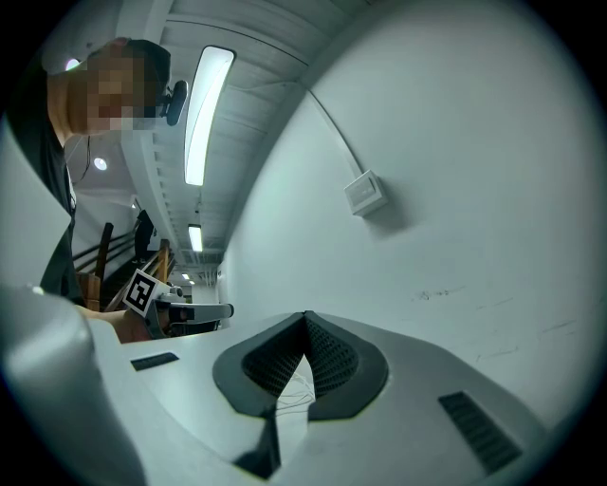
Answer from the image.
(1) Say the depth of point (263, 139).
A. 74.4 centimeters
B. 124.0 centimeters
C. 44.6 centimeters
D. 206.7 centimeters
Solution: B. 124.0 centimeters
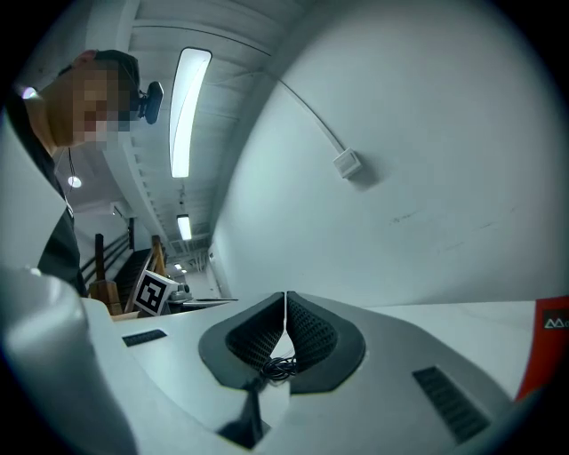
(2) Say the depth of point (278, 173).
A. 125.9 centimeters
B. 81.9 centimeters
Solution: B. 81.9 centimeters
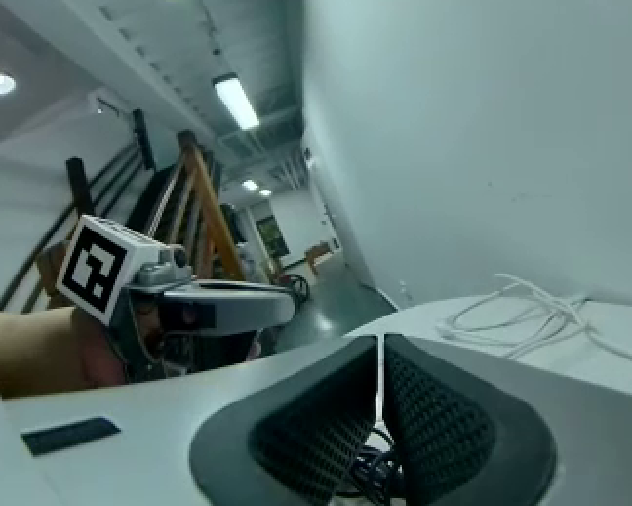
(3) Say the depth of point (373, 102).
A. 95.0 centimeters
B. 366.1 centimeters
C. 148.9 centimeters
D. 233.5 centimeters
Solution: A. 95.0 centimeters
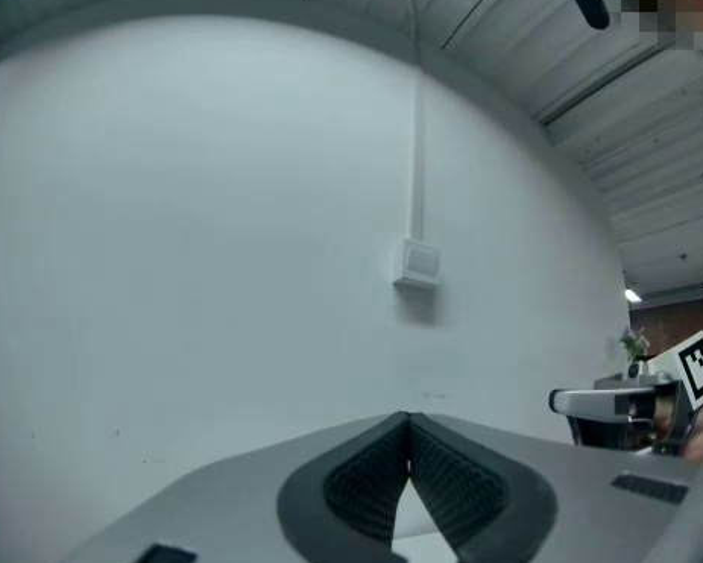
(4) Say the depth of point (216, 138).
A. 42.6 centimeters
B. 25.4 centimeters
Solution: A. 42.6 centimeters
